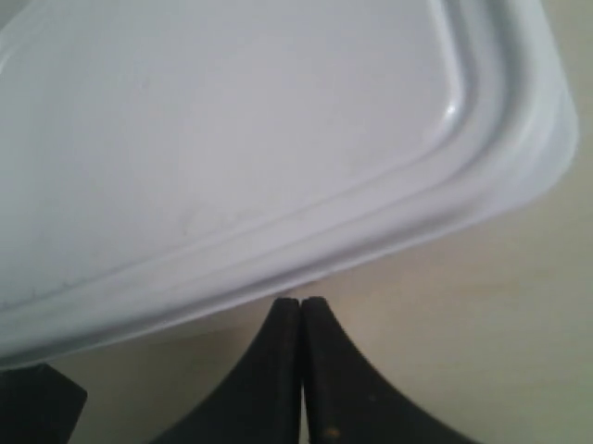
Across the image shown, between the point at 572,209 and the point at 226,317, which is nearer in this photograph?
the point at 572,209

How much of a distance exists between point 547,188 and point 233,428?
11.7cm

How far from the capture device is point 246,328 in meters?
0.181

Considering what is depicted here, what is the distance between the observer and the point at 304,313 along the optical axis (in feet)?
0.347

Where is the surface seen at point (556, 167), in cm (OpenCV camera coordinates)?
(7.7, -1.1, 13.7)

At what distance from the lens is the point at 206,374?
187 millimetres

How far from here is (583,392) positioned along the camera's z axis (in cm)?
12.4

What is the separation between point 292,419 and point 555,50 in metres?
0.138

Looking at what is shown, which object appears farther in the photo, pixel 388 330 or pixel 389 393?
pixel 388 330

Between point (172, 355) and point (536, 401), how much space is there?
0.138 meters

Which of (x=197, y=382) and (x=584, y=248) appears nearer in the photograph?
(x=584, y=248)

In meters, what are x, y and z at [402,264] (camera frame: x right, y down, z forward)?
(0.036, 0.020, 0.155)

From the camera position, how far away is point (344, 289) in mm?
164

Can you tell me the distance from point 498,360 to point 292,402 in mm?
88

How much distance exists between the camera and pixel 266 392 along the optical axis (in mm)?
75

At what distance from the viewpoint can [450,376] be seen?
0.463ft

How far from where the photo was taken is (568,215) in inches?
5.28
